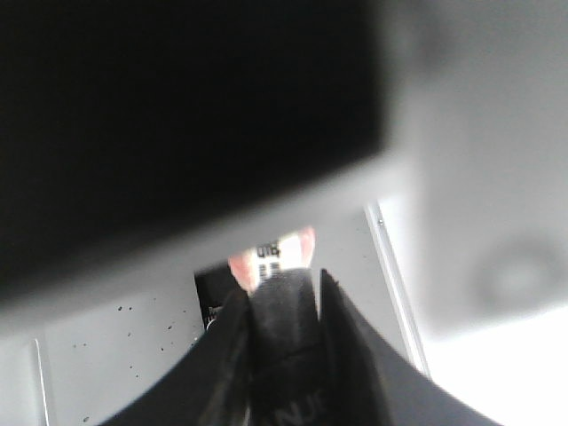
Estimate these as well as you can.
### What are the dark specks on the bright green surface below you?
The surface is pale grey, not green.

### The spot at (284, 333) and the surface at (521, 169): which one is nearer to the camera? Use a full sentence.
Of the spot at (284, 333) and the surface at (521, 169), the lower depth value goes to the spot at (284, 333).

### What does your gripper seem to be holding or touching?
It seems to be at a small pale pinkish item with a black part, though contact isn't clear.

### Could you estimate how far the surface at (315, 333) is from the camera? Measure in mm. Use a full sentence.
The surface at (315, 333) has a depth from the camera of 91 mm.

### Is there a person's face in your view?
No, there is no face in view.

